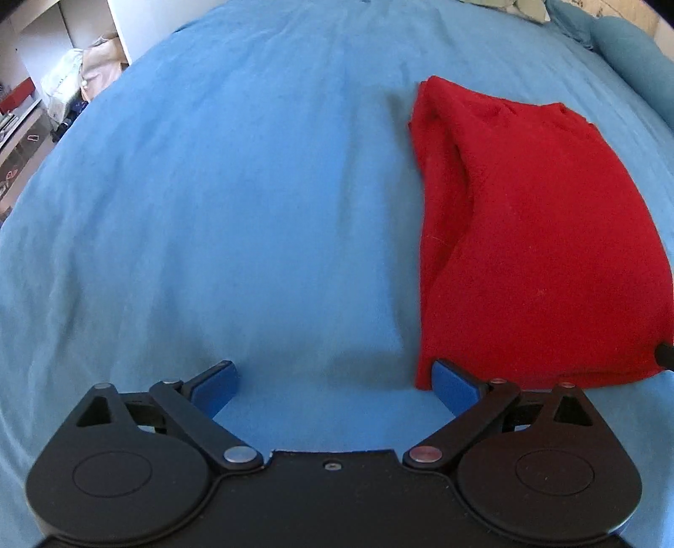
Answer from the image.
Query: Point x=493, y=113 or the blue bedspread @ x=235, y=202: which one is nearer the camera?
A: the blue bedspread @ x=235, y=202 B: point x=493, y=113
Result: A
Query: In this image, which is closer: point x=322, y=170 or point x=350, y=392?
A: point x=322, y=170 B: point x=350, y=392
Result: B
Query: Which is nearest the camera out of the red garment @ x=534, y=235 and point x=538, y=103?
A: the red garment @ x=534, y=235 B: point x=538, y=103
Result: A
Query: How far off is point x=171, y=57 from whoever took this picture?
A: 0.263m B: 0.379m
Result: A
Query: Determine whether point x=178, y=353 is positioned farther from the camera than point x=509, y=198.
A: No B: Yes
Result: A
